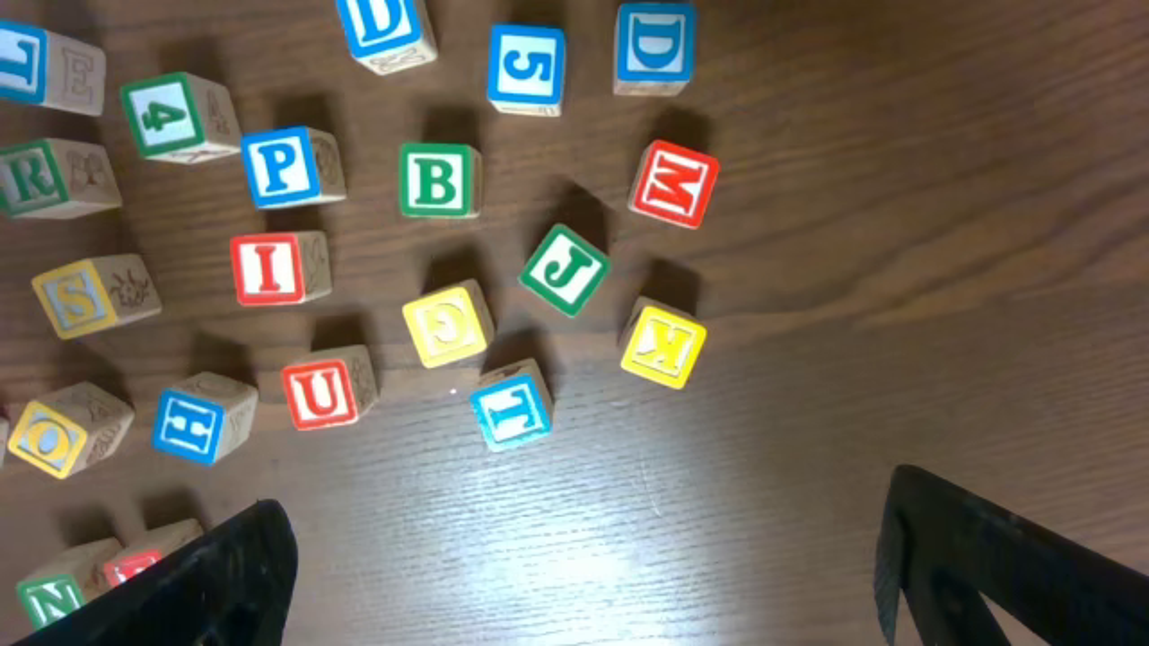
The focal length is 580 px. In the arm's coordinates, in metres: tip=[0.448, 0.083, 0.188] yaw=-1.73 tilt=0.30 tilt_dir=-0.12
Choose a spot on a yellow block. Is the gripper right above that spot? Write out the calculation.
Yellow block: at (668, 338)
Spot straight below the gripper: (576, 339)
Error right in the picture ≈ 0.042 m
Error up in the picture ≈ 0.006 m
Picture right, in the arm's axes = (cos(yaw), sin(yaw)) = (cos(-1.73), sin(-1.73)) = (-0.159, -0.987)
Picture up, in the arm's axes = (-sin(yaw), cos(yaw)) = (0.987, -0.159)
Move = error right × picture right + error up × picture up = 0.042 × (-0.159, -0.987) + 0.006 × (0.987, -0.159) = (-0.001, -0.042) m
Goal = tip + move = (0.448, 0.083) + (-0.001, -0.042) = (0.447, 0.041) m
Length of the move = √((-0.001)² + (-0.042)²) = 0.042 m
Lined up (within 0.02 m)? 0.042 ≥ 0.02, so no
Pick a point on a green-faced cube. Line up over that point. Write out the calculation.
Green-faced cube: at (568, 268)
Spot straight below the gripper: (576, 339)
Error right in the picture ≈ -0.003 m
Error up in the picture ≈ 0.037 m
Picture right, in the arm's axes = (cos(yaw), sin(yaw)) = (cos(-1.73), sin(-1.73)) = (-0.159, -0.987)
Picture up, in the arm's axes = (-sin(yaw), cos(yaw)) = (0.987, -0.159)
Move = error right × picture right + error up × picture up = -0.003 × (-0.159, -0.987) + 0.037 × (0.987, -0.159) = (0.037, -0.003) m
Goal = tip + move = (0.448, 0.083) + (0.037, -0.003) = (0.485, 0.080) m
Length of the move = √(0.037² + (-0.003)²) = 0.037 m
Already lined up (within 0.02 m)? 0.037 ≥ 0.02, so no
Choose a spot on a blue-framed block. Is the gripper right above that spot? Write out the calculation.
Blue-framed block: at (189, 415)
Spot straight below the gripper: (576, 339)
Error right in the picture ≈ -0.178 m
Error up in the picture ≈ -0.032 m
Picture right, in the arm's axes = (cos(yaw), sin(yaw)) = (cos(-1.73), sin(-1.73)) = (-0.159, -0.987)
Picture up, in the arm's axes = (-sin(yaw), cos(yaw)) = (0.987, -0.159)
Move = error right × picture right + error up × picture up = -0.178 × (-0.159, -0.987) + (-0.032) × (0.987, -0.159) = (-0.003, 0.181) m
Goal = tip + move = (0.448, 0.083) + (-0.003, 0.181) = (0.445, 0.264) m
Length of the move = √((-0.003)² + 0.181²) = 0.181 m
Lined up (within 0.02 m)? 0.181 ≥ 0.02, so no
